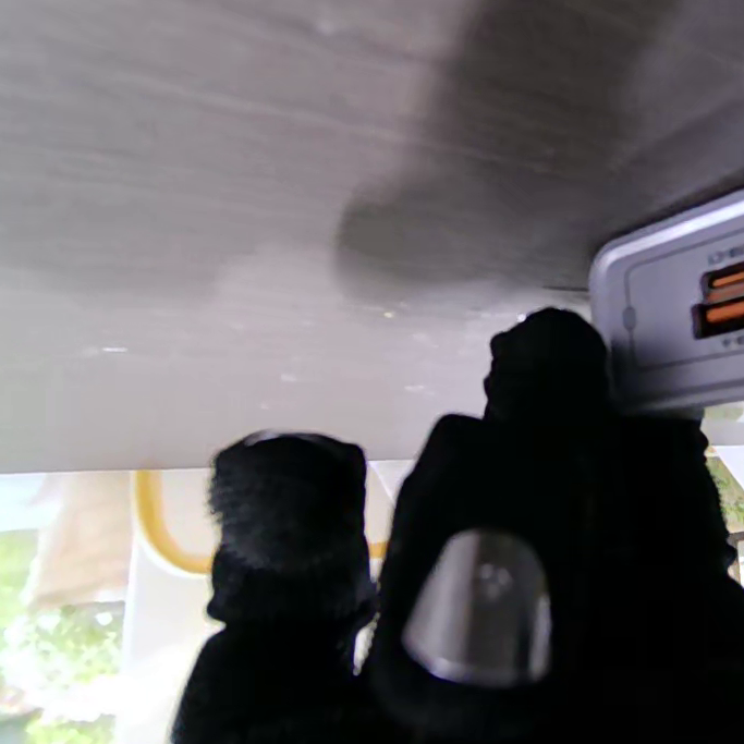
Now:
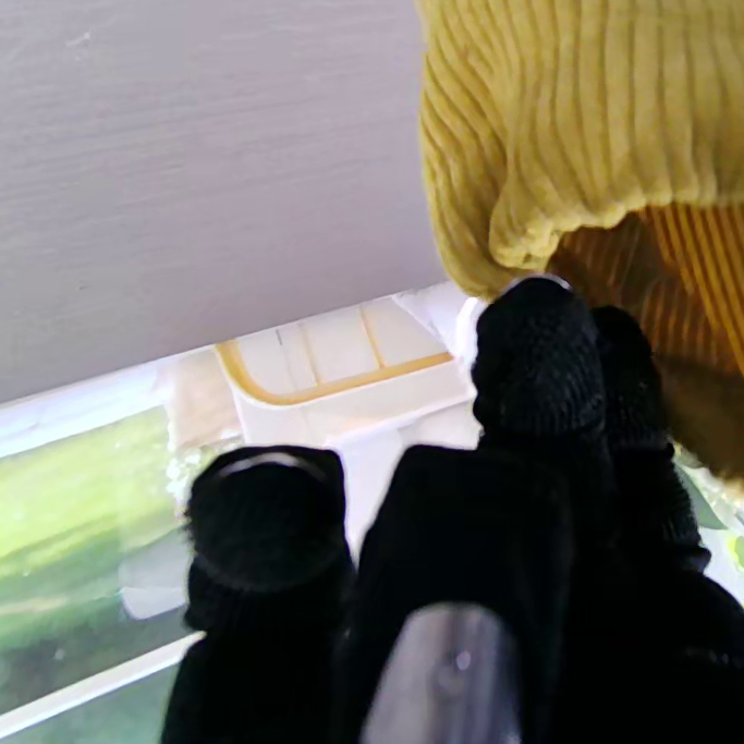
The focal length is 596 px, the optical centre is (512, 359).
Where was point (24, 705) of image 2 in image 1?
out of view
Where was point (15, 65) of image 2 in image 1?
out of view
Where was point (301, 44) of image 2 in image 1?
[424, 370]
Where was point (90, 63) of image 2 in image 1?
[119, 356]
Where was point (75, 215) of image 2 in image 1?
[10, 416]
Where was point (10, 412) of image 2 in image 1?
out of view
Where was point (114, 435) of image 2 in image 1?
out of view
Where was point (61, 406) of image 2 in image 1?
out of view
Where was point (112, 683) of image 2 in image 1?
out of view
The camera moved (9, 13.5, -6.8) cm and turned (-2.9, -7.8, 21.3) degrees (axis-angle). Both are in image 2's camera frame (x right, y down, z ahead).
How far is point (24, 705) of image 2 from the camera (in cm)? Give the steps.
Same point in image 1: out of view, so can't triangulate
Depth by eye: about 35.8 cm
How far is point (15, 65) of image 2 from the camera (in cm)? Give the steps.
Same point in image 1: out of view, so can't triangulate
Depth by eye: about 21.3 cm
